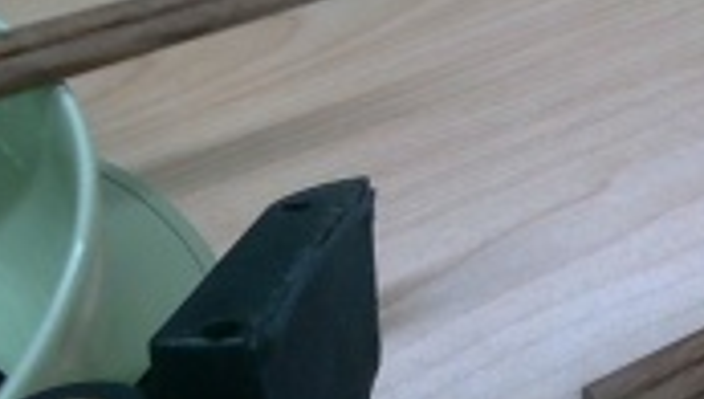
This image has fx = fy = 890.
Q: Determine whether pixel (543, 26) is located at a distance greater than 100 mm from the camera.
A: Yes
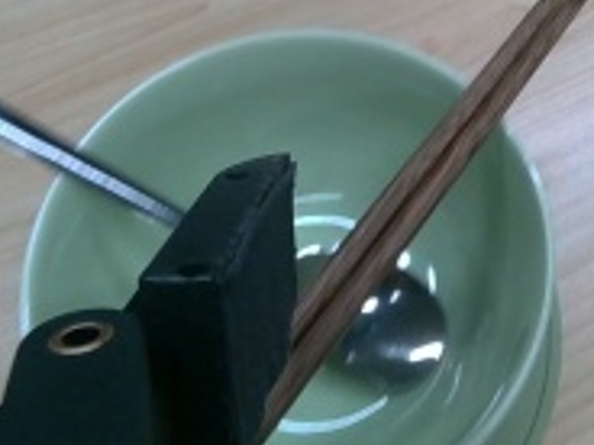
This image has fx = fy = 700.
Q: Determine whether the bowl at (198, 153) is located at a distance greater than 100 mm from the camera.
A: Yes
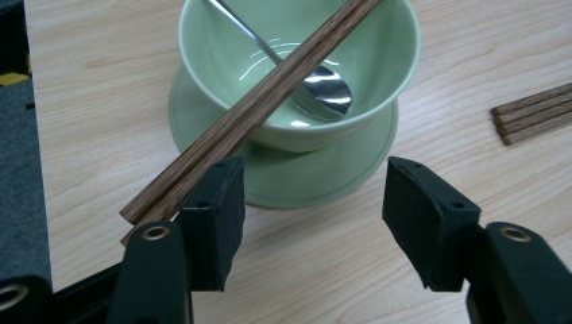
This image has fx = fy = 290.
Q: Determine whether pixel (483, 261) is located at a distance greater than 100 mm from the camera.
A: No
